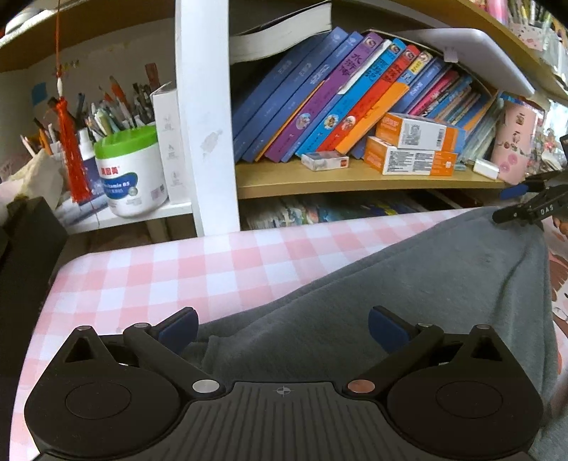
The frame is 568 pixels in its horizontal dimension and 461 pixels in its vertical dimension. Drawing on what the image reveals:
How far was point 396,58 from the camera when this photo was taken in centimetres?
27.8

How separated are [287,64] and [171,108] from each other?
14.5 cm

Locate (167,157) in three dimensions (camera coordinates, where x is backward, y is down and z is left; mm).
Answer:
(-276, -101, 137)

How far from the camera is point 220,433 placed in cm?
4.3

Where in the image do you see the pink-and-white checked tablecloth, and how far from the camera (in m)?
[170, 270], 0.223 m

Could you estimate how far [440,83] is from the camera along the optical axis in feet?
1.005

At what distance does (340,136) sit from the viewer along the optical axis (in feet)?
1.079

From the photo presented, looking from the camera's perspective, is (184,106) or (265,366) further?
(184,106)

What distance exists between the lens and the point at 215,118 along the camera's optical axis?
0.202m

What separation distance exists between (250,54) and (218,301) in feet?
0.758

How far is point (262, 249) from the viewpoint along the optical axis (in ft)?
0.823

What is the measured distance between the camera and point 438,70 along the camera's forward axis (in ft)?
0.963

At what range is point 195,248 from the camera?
0.248m

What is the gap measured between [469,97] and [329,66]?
0.282 m

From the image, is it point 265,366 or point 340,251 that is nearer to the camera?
point 265,366

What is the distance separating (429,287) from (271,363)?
150mm

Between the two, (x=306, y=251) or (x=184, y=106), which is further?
(x=306, y=251)

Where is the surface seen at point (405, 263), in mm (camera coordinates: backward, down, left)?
(-224, 17, -109)
